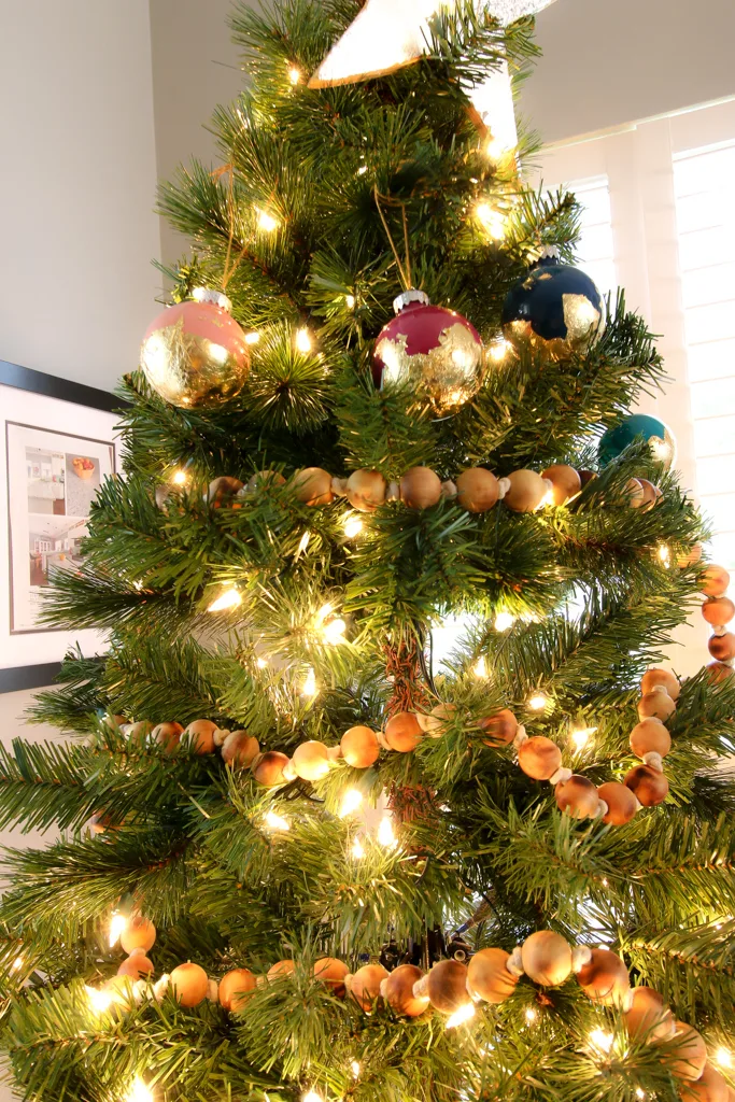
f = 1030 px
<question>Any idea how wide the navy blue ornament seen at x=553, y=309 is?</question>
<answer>6.8 centimeters</answer>
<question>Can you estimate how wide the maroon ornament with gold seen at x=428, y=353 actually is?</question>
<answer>6.8 centimeters</answer>
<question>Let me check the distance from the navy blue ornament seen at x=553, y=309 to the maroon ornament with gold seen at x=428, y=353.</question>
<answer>11.5 centimeters</answer>
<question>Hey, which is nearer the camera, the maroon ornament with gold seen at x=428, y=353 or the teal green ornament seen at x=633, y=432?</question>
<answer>the maroon ornament with gold</answer>
